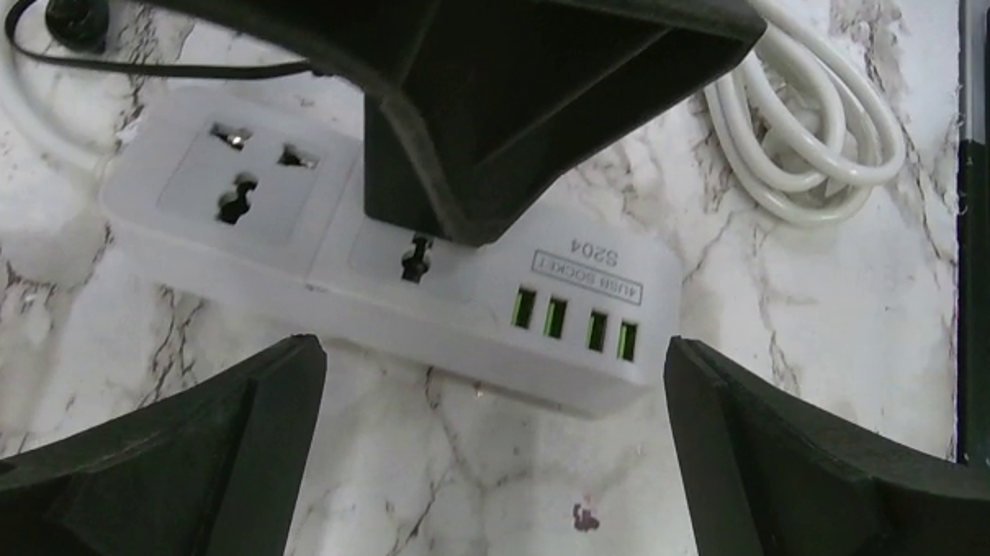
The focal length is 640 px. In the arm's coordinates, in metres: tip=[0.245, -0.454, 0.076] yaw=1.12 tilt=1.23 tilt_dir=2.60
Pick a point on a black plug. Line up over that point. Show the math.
Black plug: at (77, 17)
Spot straight below the gripper: (457, 395)
Gap right in the image ≈ -0.124 m
Gap up in the image ≈ 0.109 m
Image right, in the arm's axes = (cos(yaw), sin(yaw)) = (cos(1.12), sin(1.12)) = (0.436, 0.900)
Image up, in the arm's axes = (-sin(yaw), cos(yaw)) = (-0.900, 0.436)
Move = gap right × image right + gap up × image up = -0.124 × (0.436, 0.900) + 0.109 × (-0.900, 0.436) = (-0.152, -0.064) m
New position = tip + move = (0.245, -0.454) + (-0.152, -0.064) = (0.093, -0.518) m
Length of the move = √((-0.152)² + (-0.064)²) = 0.165 m
Lined up before the move (within 0.02 m)? 0.165 ≥ 0.02, so no
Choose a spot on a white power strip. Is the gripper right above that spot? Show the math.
White power strip: at (233, 197)
Spot straight below the gripper: (457, 395)
Gap right in the image ≈ -0.066 m
Gap up in the image ≈ 0.045 m
Image right, in the arm's axes = (cos(yaw), sin(yaw)) = (cos(1.12), sin(1.12)) = (0.436, 0.900)
Image up, in the arm's axes = (-sin(yaw), cos(yaw)) = (-0.900, 0.436)
Move = gap right × image right + gap up × image up = -0.066 × (0.436, 0.900) + 0.045 × (-0.900, 0.436) = (-0.069, -0.040) m
New position = tip + move = (0.245, -0.454) + (-0.069, -0.040) = (0.176, -0.494) m
Length of the move = √((-0.069)² + (-0.040)²) = 0.080 m
Lined up (within 0.02 m)? 0.080 ≥ 0.02, so no
